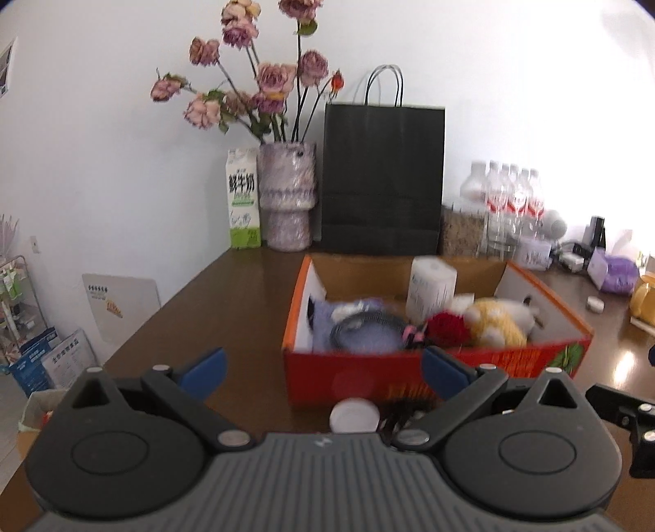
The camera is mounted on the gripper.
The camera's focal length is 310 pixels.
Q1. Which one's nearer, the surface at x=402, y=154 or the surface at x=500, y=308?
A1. surface at x=500, y=308

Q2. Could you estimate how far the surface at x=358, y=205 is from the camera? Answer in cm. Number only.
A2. 63.1

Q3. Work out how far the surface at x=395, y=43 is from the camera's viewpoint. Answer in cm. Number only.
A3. 56.6

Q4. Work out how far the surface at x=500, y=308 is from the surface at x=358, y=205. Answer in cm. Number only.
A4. 38.7

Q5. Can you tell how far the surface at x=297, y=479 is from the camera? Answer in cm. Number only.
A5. 4.7

